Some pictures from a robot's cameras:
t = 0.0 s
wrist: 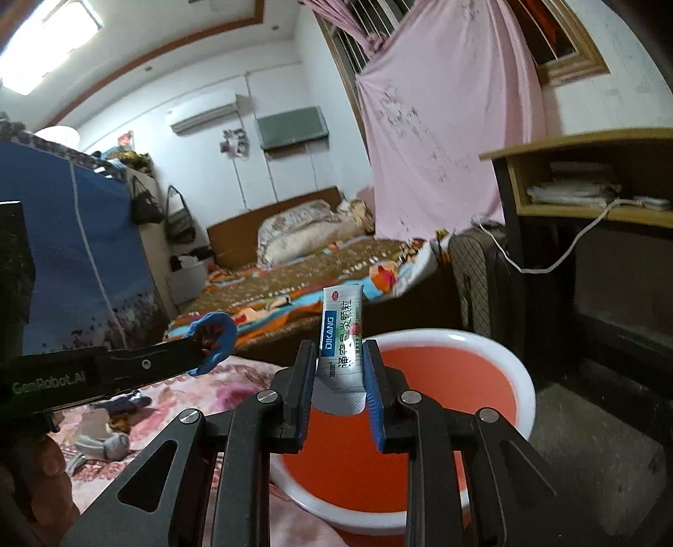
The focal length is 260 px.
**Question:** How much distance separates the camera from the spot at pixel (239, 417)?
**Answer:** About 2.6 inches

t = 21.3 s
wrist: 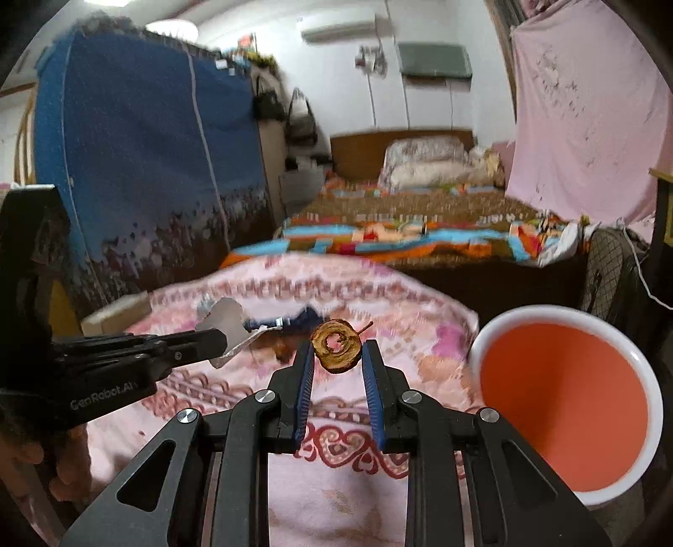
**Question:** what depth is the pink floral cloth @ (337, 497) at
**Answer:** About 3.6 inches

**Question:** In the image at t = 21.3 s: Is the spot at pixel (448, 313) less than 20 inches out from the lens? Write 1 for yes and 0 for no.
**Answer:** 1

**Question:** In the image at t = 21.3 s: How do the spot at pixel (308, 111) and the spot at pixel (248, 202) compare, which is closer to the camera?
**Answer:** The spot at pixel (248, 202)

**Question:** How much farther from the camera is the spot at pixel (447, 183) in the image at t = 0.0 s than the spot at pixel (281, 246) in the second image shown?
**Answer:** 15.7 inches

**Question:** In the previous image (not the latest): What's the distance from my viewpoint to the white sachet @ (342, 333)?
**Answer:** About 4.9 inches

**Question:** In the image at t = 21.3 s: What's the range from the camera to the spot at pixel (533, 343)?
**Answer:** About 10.2 inches

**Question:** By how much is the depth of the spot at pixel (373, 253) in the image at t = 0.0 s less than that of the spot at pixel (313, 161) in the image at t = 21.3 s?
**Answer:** 34.7 inches

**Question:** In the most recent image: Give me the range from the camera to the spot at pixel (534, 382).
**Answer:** About 10.0 inches

